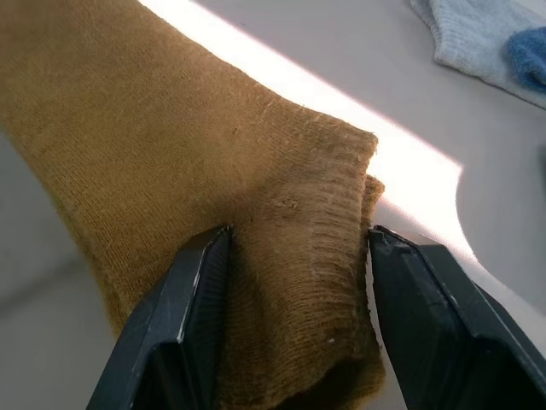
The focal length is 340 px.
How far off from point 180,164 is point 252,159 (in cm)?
2.3

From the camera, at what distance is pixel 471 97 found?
0.602 ft

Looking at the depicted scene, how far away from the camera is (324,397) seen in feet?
0.25

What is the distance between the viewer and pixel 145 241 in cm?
9.4

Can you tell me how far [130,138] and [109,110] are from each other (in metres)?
0.01

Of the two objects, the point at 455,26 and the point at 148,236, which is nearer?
the point at 148,236

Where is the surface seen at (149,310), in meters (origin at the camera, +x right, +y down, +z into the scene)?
(-0.023, 0.020, 0.065)

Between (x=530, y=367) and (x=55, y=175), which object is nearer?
(x=530, y=367)

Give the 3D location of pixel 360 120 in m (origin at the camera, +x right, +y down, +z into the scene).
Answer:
(0.042, -0.039, 0.155)

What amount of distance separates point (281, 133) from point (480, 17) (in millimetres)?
179

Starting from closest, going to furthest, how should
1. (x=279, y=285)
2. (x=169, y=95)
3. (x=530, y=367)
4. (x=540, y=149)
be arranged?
(x=530, y=367) → (x=279, y=285) → (x=169, y=95) → (x=540, y=149)

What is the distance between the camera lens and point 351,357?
0.08 meters

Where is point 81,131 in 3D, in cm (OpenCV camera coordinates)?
(-6.0, -2.4, 10.8)

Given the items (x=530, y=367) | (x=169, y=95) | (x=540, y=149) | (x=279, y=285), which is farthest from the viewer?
(x=540, y=149)

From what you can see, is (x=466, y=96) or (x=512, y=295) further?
(x=466, y=96)

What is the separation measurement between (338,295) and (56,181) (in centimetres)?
8.7

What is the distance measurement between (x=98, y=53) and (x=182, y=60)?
1.16 inches

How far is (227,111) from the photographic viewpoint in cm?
11.8

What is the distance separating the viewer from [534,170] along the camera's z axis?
0.524ft

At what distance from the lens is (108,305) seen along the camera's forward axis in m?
0.09

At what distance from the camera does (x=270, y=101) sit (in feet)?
0.41

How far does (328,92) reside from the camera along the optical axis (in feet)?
0.54

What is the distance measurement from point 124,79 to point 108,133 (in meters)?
0.02
